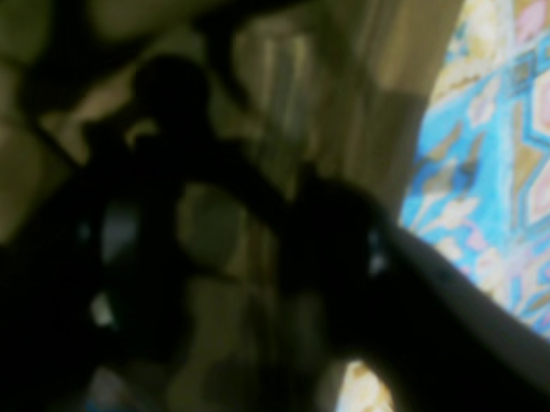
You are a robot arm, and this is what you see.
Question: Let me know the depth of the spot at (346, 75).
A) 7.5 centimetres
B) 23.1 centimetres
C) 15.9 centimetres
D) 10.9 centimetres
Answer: D

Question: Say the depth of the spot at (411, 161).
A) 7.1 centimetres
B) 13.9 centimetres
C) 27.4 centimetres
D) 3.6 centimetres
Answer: B

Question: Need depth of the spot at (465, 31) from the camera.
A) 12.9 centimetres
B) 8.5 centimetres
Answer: A

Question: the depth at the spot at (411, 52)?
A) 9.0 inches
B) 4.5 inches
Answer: B

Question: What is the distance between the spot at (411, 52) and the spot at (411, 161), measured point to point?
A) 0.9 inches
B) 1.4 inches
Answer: B

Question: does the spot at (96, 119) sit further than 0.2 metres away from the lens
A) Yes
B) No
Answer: B

